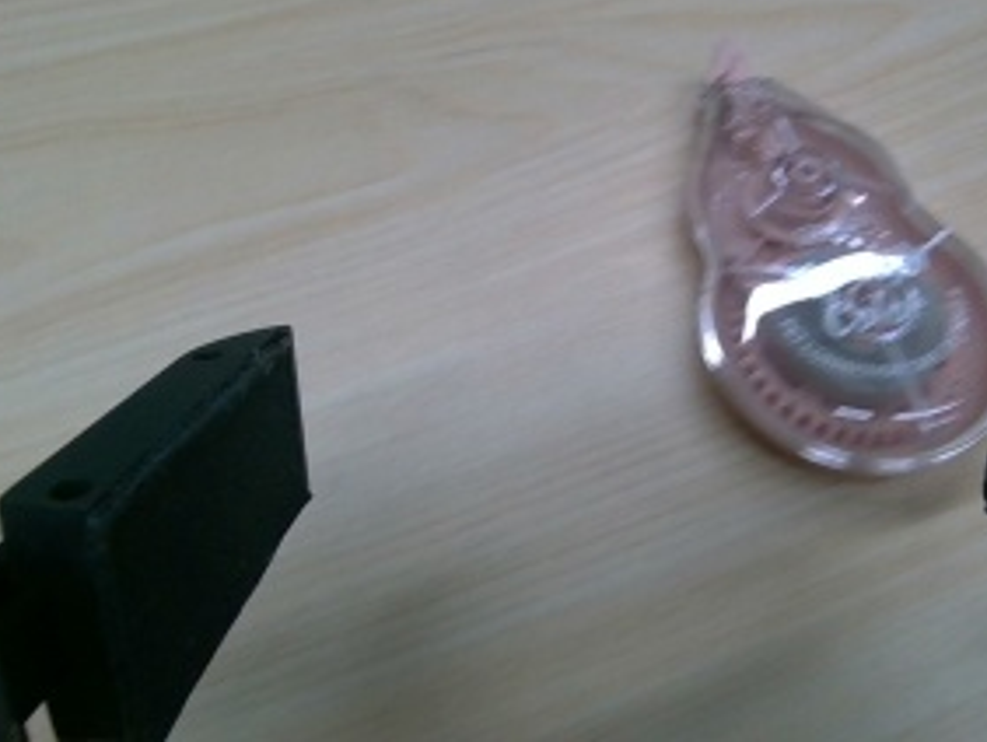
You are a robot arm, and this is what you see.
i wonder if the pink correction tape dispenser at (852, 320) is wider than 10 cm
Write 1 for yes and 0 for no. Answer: 0
